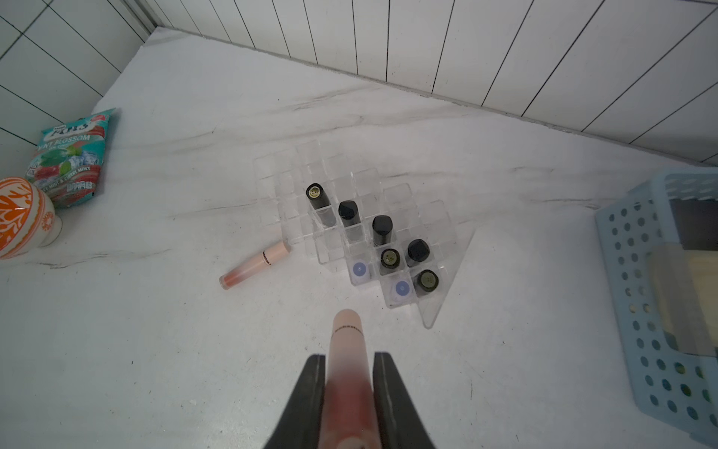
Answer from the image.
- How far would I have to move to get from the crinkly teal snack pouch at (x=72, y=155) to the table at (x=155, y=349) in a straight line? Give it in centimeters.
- I get 33.0 centimeters.
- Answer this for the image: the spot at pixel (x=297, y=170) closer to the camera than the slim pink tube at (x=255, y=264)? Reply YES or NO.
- NO.
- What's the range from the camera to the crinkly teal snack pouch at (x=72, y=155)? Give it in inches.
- Somewhere near 15.8 inches.
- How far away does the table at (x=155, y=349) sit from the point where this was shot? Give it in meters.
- 0.318 meters from the camera.
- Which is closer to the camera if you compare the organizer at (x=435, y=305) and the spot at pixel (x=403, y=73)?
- The organizer at (x=435, y=305) sits closer.
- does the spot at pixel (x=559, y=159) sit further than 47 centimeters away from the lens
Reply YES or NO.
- NO.
